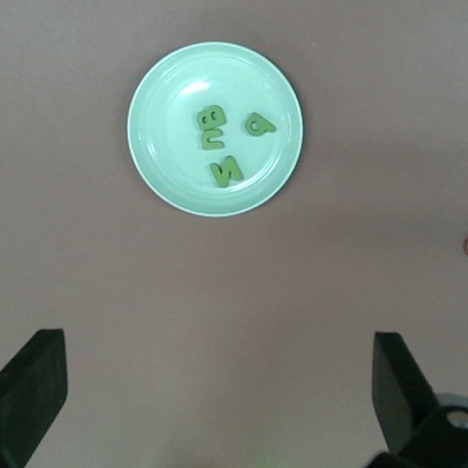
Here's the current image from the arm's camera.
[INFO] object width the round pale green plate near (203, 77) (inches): 7.8
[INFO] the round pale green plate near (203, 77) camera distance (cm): 60.5
